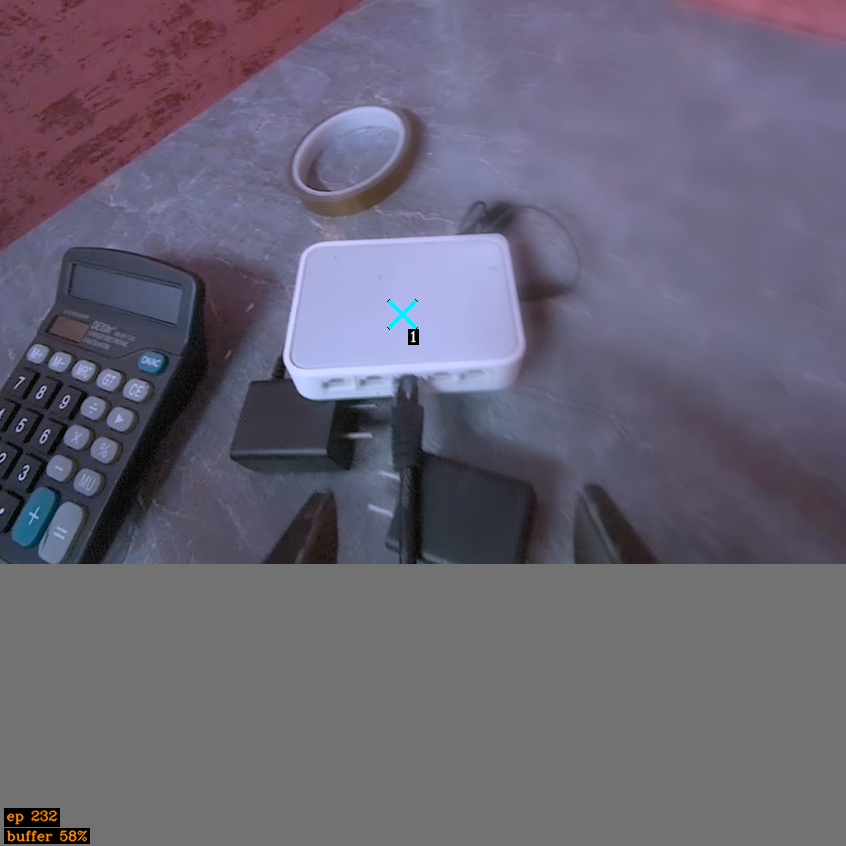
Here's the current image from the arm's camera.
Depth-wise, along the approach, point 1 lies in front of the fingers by 123 millimetres.
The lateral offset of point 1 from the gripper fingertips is 19 millimetres left.
